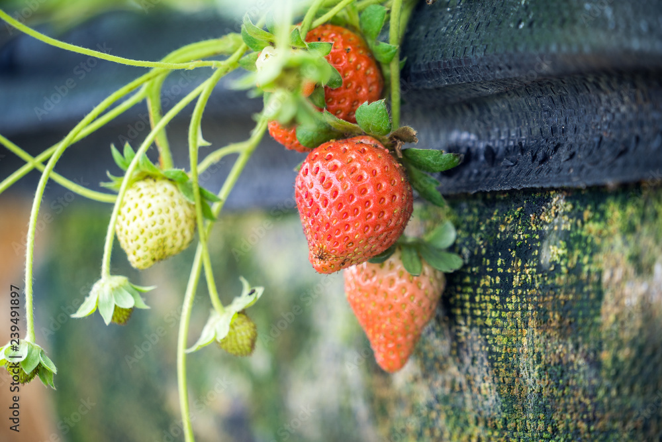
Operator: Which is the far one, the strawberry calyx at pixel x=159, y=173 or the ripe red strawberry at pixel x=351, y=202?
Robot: The strawberry calyx
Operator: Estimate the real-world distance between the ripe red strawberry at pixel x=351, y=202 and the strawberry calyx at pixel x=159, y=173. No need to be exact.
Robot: Approximately 7 cm
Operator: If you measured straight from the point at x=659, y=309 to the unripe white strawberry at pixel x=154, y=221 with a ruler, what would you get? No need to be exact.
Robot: Approximately 15 cm
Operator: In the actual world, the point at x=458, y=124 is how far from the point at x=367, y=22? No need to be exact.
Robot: Approximately 4 cm
